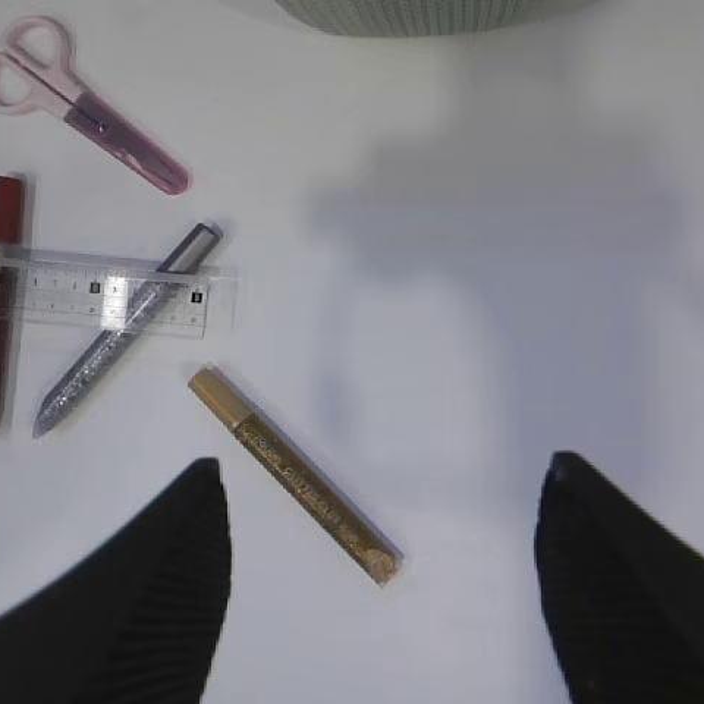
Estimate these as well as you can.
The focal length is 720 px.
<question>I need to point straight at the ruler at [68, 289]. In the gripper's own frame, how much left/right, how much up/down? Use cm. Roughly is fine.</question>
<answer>Left 14 cm and down 5 cm</answer>
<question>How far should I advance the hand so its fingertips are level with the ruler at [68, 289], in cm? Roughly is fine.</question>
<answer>23 cm</answer>
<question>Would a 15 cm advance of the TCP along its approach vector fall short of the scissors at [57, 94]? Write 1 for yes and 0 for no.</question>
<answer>1</answer>
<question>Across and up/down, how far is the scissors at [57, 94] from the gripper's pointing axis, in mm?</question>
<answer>Left 155 mm and up 28 mm</answer>
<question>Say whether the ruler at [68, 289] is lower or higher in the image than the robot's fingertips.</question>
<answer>Higher</answer>
